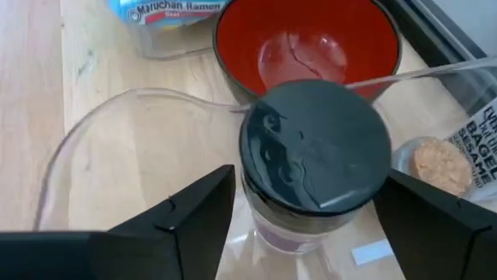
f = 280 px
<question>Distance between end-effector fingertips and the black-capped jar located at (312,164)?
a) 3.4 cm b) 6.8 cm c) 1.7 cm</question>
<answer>a</answer>
